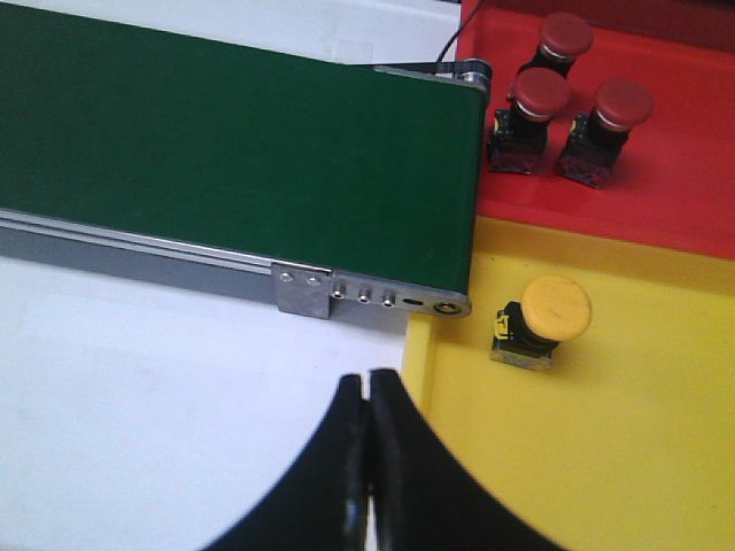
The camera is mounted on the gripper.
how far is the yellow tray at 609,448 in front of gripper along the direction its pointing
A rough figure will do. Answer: 19 cm
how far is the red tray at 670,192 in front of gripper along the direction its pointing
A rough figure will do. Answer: 33 cm
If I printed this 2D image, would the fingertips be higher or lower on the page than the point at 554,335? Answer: Lower
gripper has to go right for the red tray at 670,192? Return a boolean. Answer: True
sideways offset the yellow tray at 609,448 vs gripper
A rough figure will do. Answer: 14 cm to the right
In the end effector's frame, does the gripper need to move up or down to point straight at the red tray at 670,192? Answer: Down
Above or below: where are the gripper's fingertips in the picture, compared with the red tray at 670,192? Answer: Below
